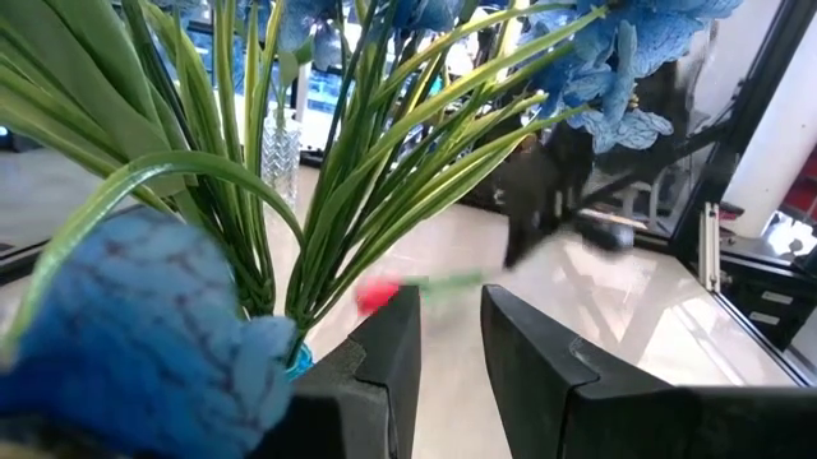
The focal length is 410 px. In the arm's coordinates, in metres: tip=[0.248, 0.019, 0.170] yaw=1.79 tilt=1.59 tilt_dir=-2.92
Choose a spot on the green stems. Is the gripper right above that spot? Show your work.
Green stems: at (384, 142)
Going straight down, the gripper lands: below the picture
Error right in the picture ≈ -0.026 m
Error up in the picture ≈ 0.030 m
Picture right, in the arm's axes = (cos(yaw), sin(yaw)) = (cos(1.79), sin(1.79)) = (-0.217, 0.976)
Picture up, in the arm's axes = (-sin(yaw), cos(yaw)) = (-0.976, -0.217)
Move = error right × picture right + error up × picture up = -0.026 × (-0.217, 0.976) + 0.030 × (-0.976, -0.217) = (-0.024, -0.032) m
New position = tip + move = (0.248, 0.019) + (-0.024, -0.032) = (0.224, -0.013) m
Distance to move = √((-0.024)² + (-0.032)²) = 0.040 m
Lined up (within 0.02 m)? 0.040 ≥ 0.02, so no
